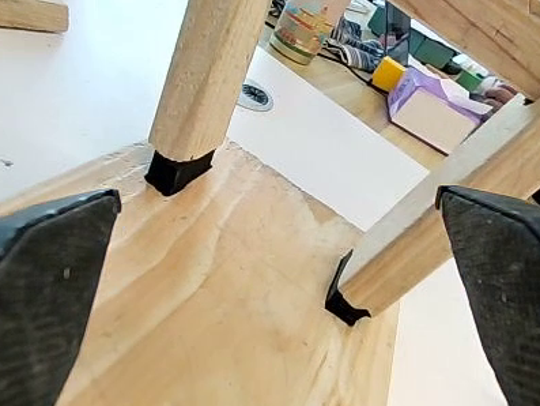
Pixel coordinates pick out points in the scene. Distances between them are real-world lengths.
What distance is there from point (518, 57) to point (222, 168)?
14.7cm

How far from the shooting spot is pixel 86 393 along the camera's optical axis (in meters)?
0.115

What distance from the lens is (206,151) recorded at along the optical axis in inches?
7.72

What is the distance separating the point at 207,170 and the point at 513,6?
14.9cm

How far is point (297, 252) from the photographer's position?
8.12 inches

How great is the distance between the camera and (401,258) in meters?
0.154

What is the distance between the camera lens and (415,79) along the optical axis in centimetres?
54.8

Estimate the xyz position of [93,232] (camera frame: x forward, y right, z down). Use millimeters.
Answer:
(88, -37, 6)

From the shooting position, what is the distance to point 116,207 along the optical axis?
9.9 centimetres

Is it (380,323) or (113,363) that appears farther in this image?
(380,323)

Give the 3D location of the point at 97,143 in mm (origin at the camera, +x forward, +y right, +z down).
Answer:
(203, -85, -29)

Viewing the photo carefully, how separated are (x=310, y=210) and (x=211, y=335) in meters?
0.111

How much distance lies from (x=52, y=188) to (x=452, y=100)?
50.8 cm

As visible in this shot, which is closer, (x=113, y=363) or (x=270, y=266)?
(x=113, y=363)

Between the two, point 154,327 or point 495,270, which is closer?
point 495,270

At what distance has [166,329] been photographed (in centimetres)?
14.2

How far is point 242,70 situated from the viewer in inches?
6.97

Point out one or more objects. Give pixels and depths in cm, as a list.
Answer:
- standing legs [216, 22]: 14.7 cm
- seat board [208, 390]: 13.3 cm
